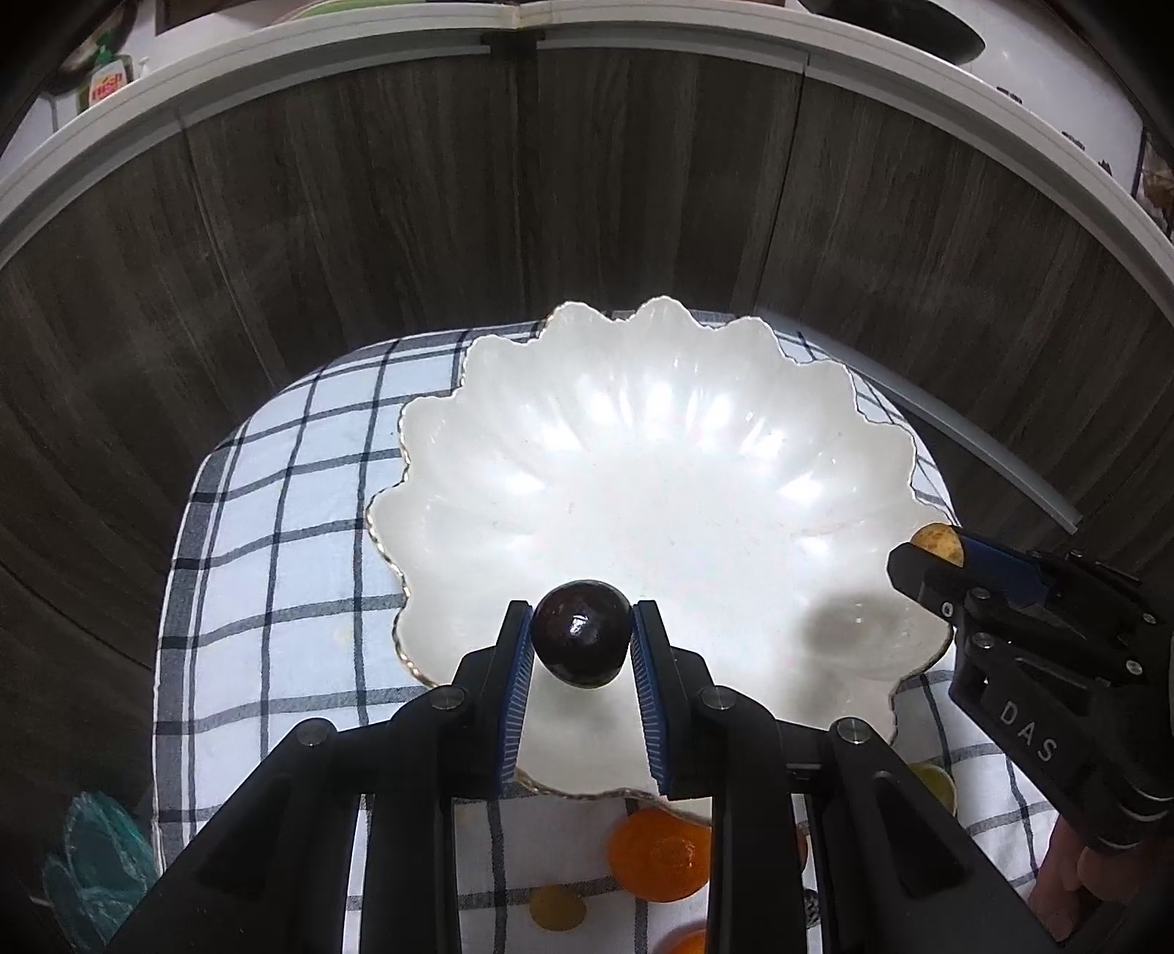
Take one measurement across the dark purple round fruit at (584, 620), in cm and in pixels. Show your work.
Real size ≈ 2.8 cm
Edge pixels: (564, 681), (597, 581)
Size in pixels = √((597 − 564)² + (681 − 581)²) = 105 px
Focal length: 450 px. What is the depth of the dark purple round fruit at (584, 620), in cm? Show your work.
Depth = focal length × real size ÷ size in pixels = 450 × 2.8 ÷ 105 = 12.0 cm
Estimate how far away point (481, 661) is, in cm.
9.2
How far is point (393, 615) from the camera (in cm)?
21.5
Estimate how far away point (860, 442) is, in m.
0.23
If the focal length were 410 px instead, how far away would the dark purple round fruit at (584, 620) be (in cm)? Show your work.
Depth = focal length × real size ÷ size in pixels = 410 × 2.8 ÷ 105 = 10.9 cm
